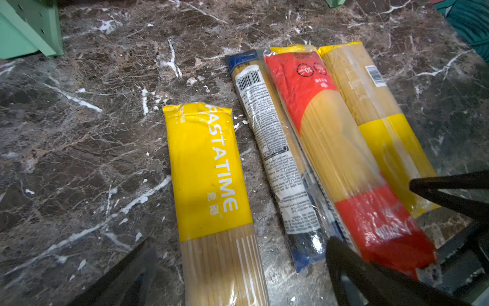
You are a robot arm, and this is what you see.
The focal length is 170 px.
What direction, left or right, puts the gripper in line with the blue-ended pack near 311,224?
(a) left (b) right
b
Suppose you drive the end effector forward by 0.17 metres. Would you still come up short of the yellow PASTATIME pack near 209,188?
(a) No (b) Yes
a
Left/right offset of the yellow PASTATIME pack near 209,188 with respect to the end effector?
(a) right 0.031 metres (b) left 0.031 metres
b
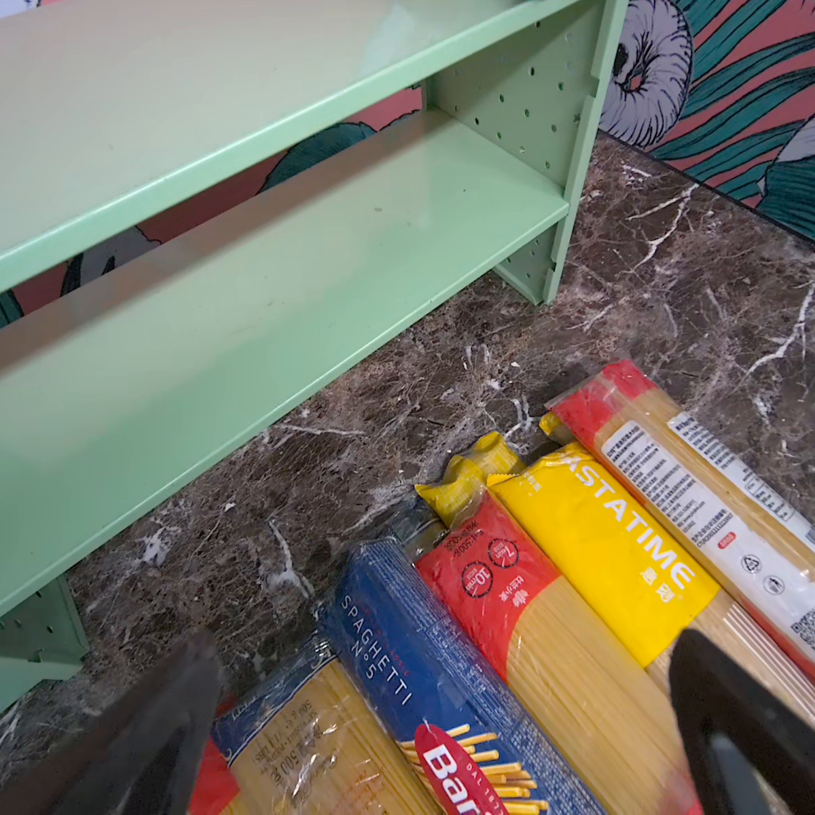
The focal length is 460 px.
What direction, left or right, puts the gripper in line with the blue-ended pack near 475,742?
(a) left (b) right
b
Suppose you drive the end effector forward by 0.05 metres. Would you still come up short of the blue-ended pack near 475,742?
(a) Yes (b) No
a
